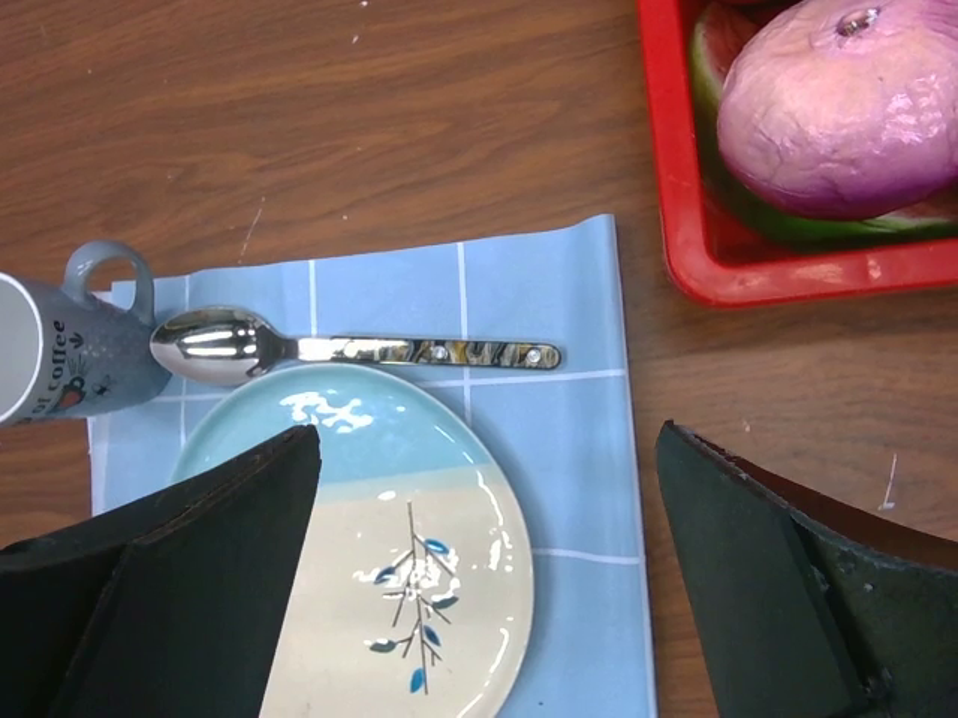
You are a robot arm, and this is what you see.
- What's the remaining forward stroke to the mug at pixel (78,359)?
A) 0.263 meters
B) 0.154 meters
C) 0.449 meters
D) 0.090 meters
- D)
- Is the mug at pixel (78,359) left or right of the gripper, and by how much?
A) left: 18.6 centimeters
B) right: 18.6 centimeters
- A)
